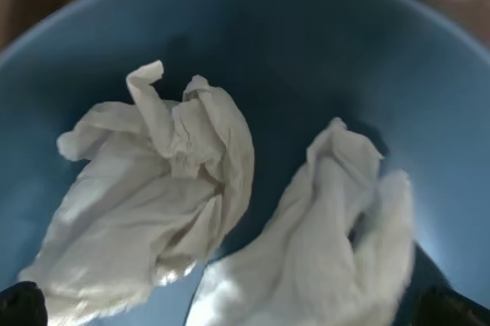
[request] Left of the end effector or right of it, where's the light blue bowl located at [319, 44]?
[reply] Right.
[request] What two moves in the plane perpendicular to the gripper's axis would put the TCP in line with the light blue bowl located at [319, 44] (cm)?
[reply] Right 3.0 centimeters; up 5.1 centimeters.
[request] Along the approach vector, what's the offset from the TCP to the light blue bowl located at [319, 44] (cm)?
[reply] 6.2 centimeters.
